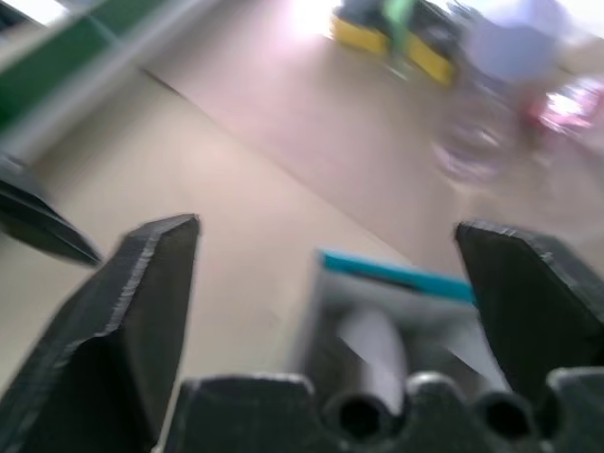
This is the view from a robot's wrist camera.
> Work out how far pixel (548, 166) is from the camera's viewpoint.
about 0.361 m
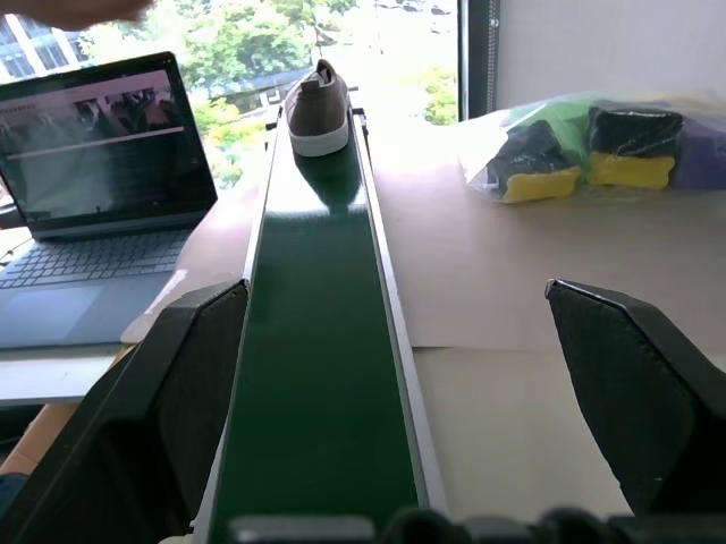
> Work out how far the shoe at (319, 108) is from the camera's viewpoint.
about 0.375 m
